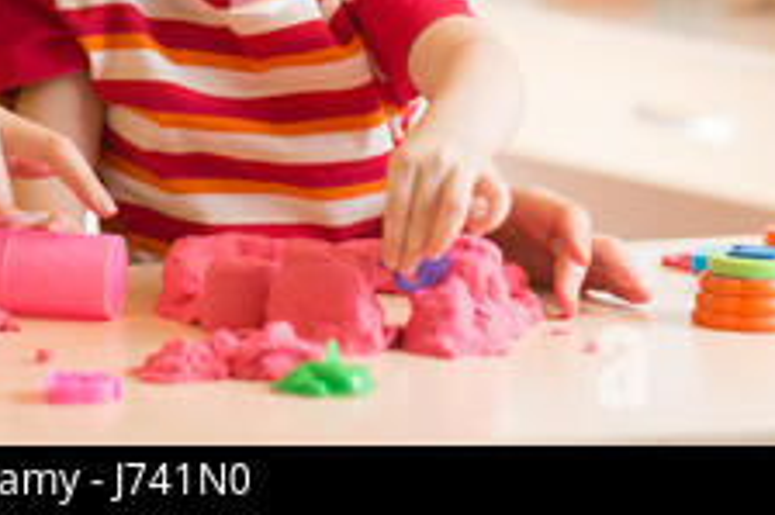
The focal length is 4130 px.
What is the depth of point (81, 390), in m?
2.080
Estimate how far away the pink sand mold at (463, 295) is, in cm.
218.5
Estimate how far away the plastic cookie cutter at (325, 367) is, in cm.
209.7
